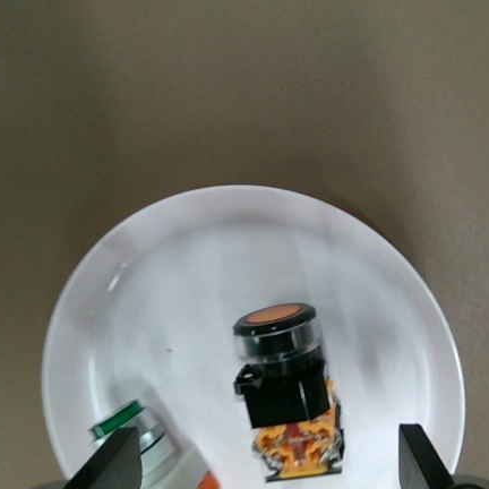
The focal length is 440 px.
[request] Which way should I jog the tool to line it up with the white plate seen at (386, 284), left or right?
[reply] Should be right.
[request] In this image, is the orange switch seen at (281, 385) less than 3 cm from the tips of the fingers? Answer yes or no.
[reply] yes
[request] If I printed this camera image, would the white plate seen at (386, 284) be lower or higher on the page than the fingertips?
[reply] The white plate seen at (386, 284) is higher in the camera image.
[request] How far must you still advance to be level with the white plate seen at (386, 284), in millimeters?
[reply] Around 26 mm to go.
